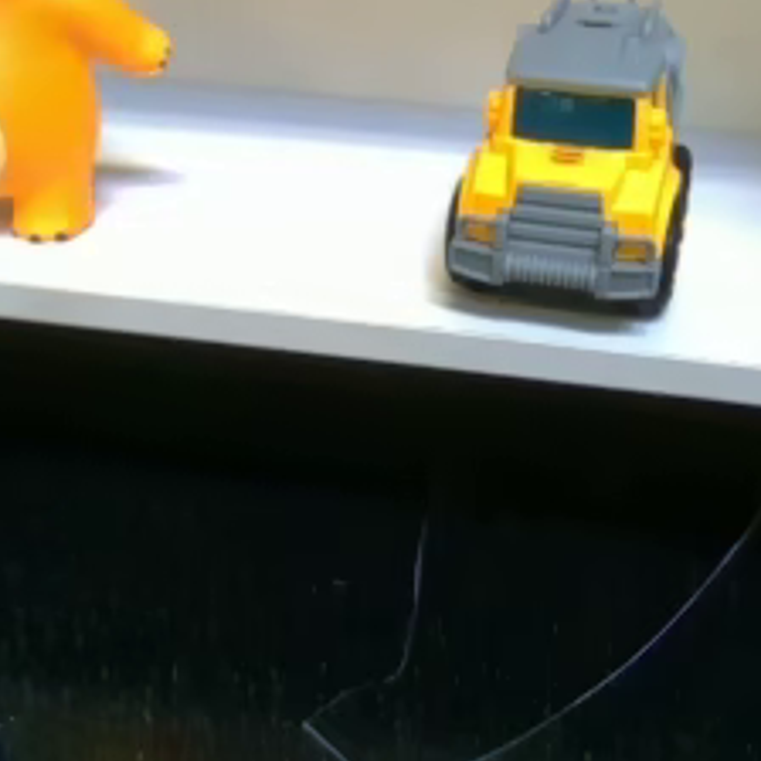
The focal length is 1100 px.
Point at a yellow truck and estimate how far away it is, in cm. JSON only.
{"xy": [572, 157], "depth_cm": 28.4}
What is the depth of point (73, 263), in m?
0.325
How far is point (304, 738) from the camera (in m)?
0.297
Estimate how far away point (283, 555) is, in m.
0.360
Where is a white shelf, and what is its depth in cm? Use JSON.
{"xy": [266, 276], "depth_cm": 32.3}
